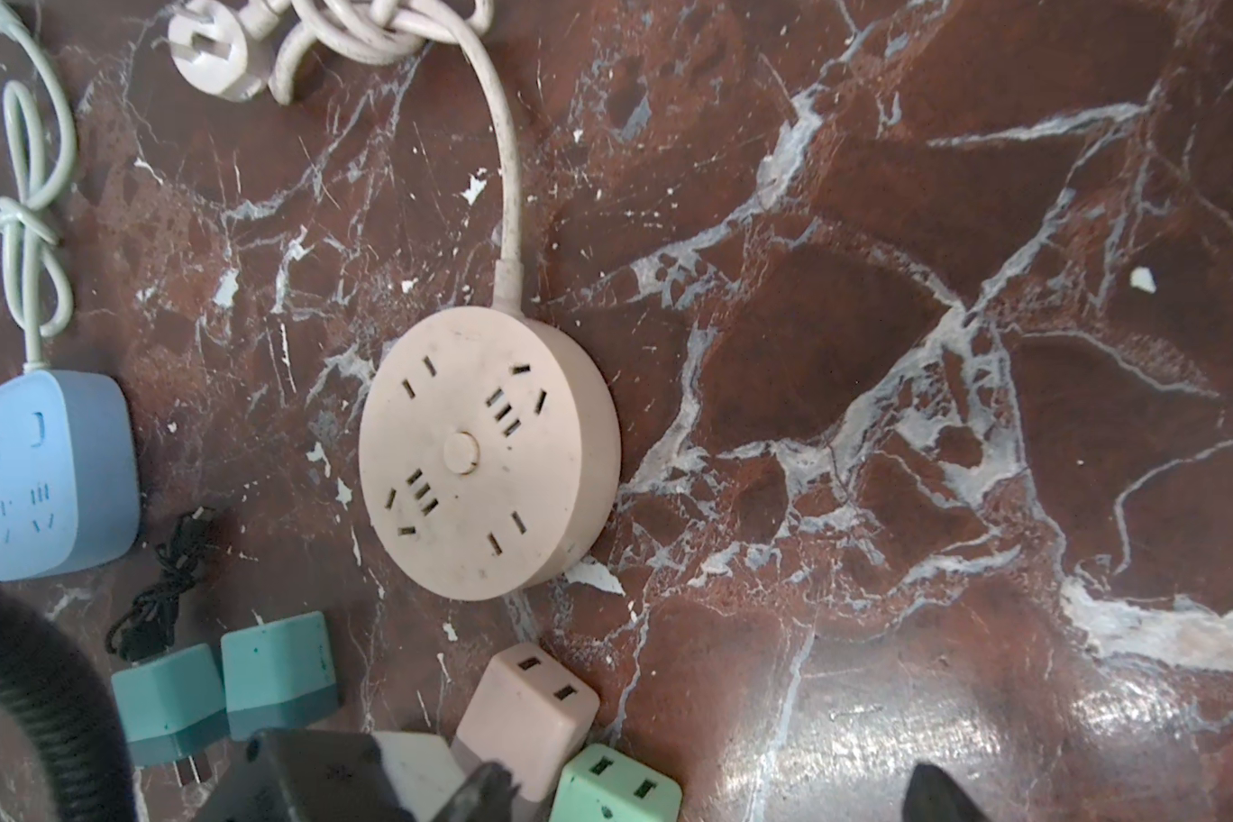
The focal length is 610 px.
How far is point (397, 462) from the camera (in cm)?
23.3
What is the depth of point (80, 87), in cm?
35.3
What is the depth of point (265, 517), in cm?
30.0
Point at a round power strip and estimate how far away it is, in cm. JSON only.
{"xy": [491, 430], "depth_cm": 21.9}
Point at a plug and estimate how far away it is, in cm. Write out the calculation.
Position in the image: (527, 719)
Edges: (470, 700), (565, 761)
Apparent size = √((565 − 470)² + (761 − 700)²) = 113 px
Actual size ≈ 4.1 cm
Distance from the camera = focal length × actual size / apparent size = 610 × 4.1 / 113 = 22.1 cm
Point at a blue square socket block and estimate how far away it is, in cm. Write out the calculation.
Position in the image: (47, 430)
Edges: (39, 370), (65, 572)
Apparent size = √((65 − 39)² + (572 − 370)²) = 204 px
Actual size ≈ 9.9 cm
Distance from the camera = focal length × actual size / apparent size = 610 × 9.9 / 204 = 29.6 cm
